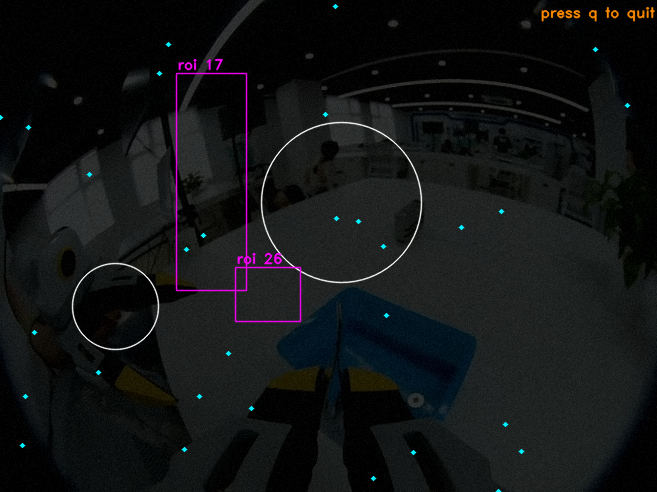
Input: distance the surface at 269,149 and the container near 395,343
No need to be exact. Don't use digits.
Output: one hundred eighty-three inches
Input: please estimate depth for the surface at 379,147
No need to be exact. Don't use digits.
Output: one hundred one inches
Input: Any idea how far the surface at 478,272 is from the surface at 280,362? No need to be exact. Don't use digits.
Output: fourteen inches
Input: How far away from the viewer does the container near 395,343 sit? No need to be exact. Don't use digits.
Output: nine inches
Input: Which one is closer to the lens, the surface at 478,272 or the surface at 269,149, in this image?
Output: the surface at 478,272
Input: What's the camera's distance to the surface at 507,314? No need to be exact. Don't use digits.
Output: nine inches
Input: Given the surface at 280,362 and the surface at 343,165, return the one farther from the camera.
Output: the surface at 343,165
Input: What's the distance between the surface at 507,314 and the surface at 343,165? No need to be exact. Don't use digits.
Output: one hundred thirty-one inches
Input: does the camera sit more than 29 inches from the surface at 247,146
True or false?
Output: true
